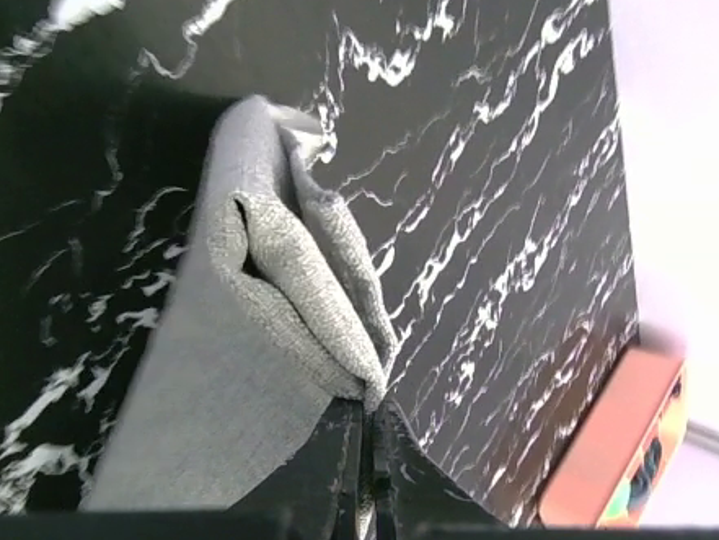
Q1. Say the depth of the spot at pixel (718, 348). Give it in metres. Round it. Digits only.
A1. 0.85

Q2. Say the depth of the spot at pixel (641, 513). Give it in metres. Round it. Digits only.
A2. 0.92

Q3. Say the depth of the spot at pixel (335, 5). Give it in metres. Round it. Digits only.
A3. 0.35

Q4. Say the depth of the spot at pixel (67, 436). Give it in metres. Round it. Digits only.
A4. 0.30

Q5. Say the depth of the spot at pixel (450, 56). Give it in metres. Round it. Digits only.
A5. 0.43

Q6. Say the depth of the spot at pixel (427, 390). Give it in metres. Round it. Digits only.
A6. 0.53

